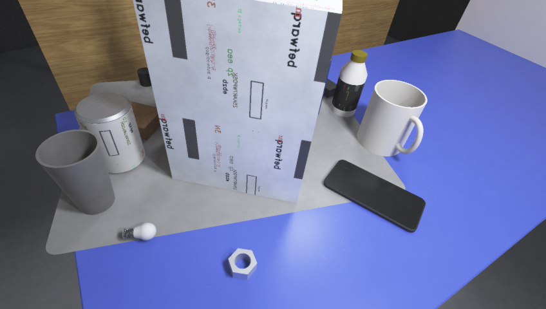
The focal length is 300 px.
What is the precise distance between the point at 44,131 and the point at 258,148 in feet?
6.63

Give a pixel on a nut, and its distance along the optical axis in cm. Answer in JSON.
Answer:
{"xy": [240, 256], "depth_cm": 38.9}

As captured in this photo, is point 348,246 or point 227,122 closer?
point 227,122

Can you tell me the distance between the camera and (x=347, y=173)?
0.52m

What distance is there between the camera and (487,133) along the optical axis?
2.137ft

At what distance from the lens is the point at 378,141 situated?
549 mm

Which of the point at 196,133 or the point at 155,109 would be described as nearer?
the point at 196,133

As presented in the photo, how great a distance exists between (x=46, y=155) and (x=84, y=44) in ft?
1.86

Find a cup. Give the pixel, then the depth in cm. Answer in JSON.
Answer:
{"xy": [81, 175], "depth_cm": 36.1}

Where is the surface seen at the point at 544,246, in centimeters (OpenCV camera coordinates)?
(142.9, 48.3, 156.7)

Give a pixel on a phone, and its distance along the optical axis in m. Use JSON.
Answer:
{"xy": [376, 195], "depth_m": 0.485}

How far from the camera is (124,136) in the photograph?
17.32 inches

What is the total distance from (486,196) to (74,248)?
0.64m

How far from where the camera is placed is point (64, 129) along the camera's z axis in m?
0.54

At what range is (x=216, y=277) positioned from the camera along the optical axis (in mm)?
375

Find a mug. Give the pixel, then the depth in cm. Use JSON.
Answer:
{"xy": [392, 119], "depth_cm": 51.1}

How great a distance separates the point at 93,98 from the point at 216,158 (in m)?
0.20

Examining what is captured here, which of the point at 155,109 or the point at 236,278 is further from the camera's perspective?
the point at 155,109

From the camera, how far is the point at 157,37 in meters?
0.32

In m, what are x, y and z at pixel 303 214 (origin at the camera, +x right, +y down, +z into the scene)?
(0.047, 0.091, 0.456)

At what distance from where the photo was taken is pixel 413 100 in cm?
55.2
